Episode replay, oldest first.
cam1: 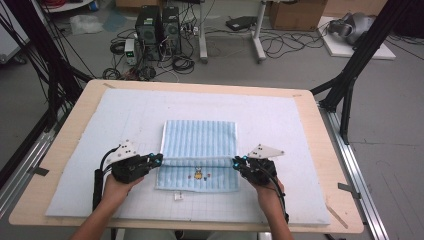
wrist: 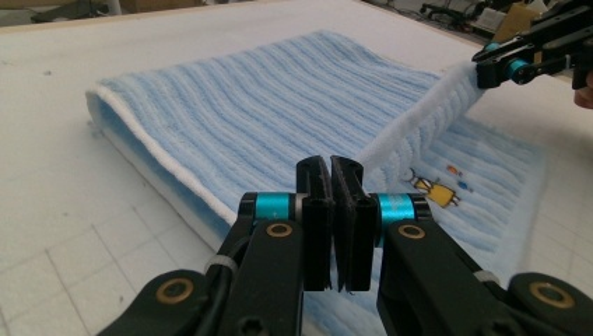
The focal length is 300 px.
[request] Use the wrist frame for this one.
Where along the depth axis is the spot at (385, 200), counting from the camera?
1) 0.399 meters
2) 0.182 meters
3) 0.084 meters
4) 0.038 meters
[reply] 3
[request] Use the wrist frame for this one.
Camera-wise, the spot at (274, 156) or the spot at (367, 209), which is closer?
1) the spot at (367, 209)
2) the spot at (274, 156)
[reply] 1
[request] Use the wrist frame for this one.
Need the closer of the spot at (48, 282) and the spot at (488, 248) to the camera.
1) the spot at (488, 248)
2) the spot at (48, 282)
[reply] 2
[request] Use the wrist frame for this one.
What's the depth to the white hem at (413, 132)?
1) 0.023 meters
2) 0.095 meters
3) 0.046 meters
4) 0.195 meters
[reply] 4
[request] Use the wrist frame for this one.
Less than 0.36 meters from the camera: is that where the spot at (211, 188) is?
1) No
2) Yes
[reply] 2
